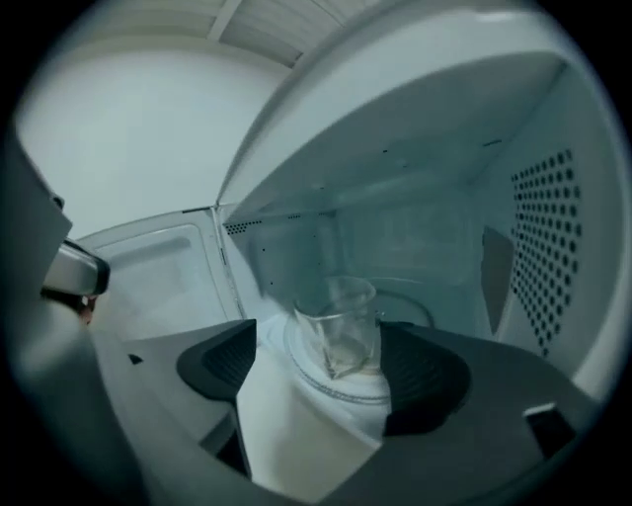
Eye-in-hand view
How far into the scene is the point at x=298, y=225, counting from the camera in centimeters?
27.7

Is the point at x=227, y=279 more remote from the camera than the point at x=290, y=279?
No

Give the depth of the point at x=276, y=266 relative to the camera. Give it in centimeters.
25.0

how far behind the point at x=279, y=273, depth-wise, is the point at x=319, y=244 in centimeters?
6.4

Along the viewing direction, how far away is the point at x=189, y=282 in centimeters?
16.5

